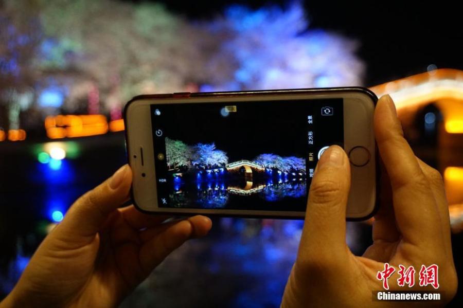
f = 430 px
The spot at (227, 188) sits 25.2 cm from the camera.
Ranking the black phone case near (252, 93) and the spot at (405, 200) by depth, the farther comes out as the black phone case near (252, 93).
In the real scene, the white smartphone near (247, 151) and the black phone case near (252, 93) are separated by 3.3 cm, point to point.
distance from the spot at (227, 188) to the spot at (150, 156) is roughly 5.0 cm
